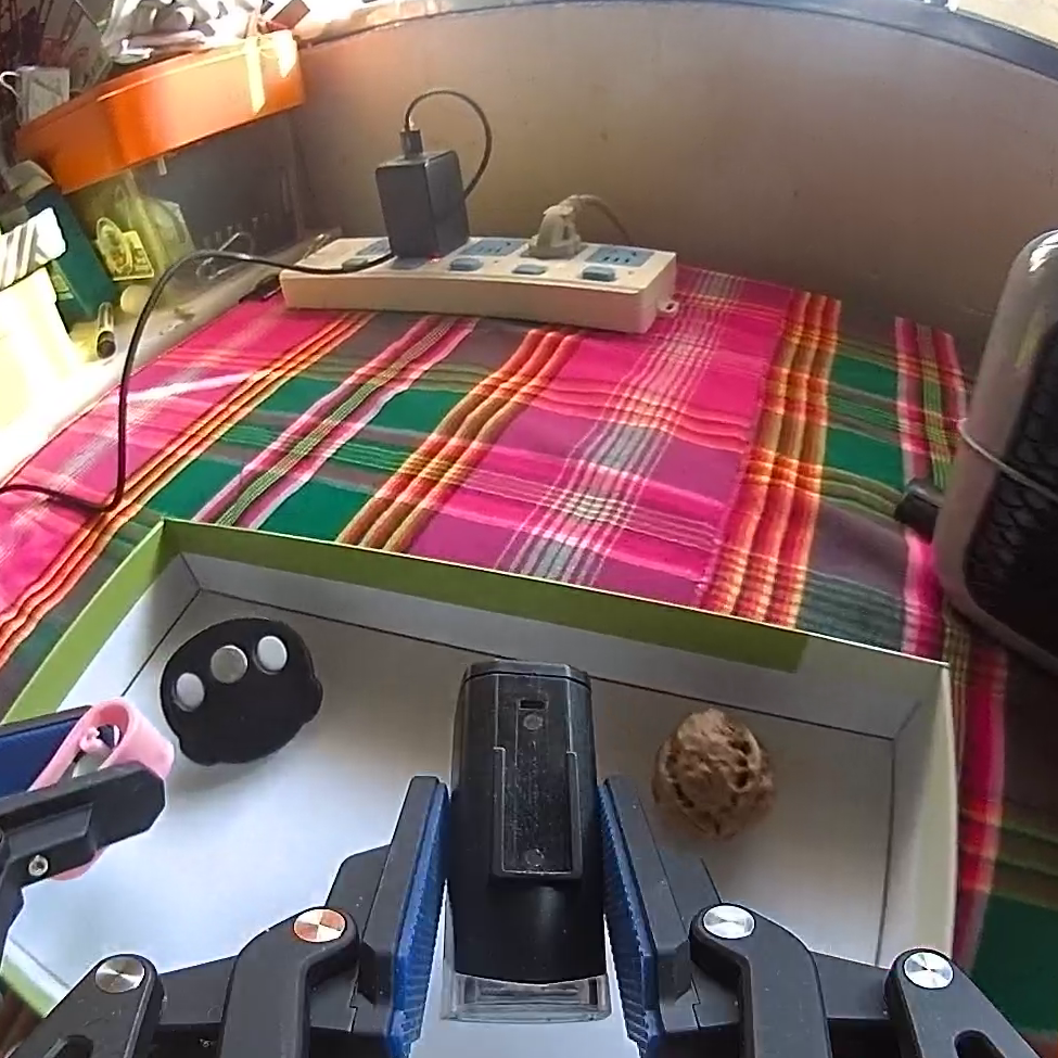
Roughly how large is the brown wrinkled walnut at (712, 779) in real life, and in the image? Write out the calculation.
Physical size ≈ 2.5 cm
Edge pixels: (683, 821), (749, 729)
Size in pixels = √((749 - 683)² + (821 - 729)²) = 113 px
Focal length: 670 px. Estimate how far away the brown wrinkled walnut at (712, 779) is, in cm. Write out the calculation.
Depth = focal length · physical size / size in pixels = 670 · 2.5 / 113 = 14.8 cm
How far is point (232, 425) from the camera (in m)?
0.304
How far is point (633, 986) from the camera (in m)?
0.077
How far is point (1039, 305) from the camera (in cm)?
11.5
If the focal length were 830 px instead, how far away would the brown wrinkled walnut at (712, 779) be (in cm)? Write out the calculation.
Depth = focal length · physical size / size in pixels = 830 · 2.5 / 113 = 18.4 cm
